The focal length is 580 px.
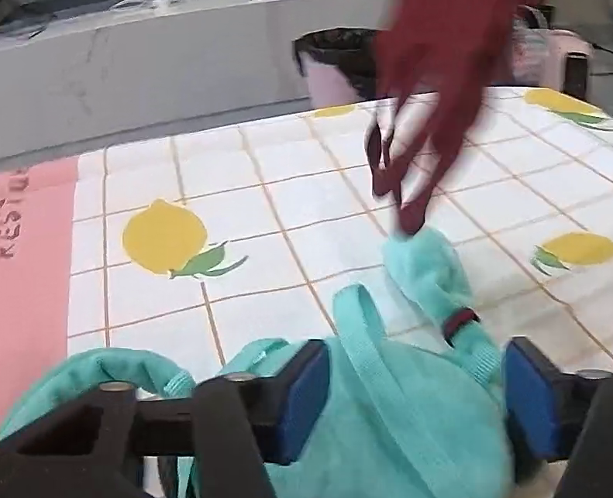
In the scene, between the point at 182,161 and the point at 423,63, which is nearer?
the point at 423,63

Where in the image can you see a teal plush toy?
(381,417)

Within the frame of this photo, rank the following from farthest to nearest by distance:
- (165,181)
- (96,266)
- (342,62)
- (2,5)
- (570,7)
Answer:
1. (570,7)
2. (2,5)
3. (342,62)
4. (165,181)
5. (96,266)

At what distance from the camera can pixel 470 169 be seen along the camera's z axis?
0.352 metres

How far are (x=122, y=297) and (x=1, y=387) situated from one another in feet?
0.248

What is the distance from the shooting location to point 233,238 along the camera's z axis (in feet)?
1.012

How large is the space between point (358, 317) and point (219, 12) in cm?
139.7

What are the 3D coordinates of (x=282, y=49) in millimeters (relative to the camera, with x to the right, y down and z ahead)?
(-77, -535, 1511)

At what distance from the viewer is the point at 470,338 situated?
8.40 inches

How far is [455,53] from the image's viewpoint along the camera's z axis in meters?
0.123

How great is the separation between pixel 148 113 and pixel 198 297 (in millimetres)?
1345

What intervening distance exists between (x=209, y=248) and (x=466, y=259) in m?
0.132

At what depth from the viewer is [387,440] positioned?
16.4cm

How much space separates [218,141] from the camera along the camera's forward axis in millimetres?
395

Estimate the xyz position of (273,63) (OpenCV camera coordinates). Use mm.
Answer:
(-101, -501, 1524)

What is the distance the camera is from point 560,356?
0.713 feet

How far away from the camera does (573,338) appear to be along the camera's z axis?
0.225 m

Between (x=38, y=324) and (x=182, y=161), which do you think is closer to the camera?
(x=38, y=324)
